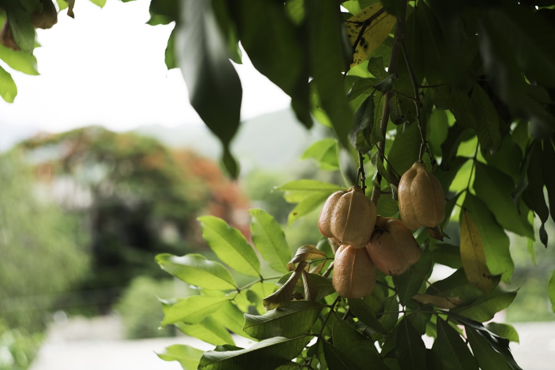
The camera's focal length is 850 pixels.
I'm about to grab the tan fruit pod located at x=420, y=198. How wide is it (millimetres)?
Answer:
54
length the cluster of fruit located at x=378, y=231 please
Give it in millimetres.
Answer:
177
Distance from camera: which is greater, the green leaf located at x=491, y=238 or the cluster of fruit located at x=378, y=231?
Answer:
green leaf
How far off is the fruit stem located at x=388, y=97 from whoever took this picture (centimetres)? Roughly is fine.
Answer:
108
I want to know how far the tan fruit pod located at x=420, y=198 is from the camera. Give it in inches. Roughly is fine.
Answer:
40
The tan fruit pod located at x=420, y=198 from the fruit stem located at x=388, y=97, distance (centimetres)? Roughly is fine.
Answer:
14
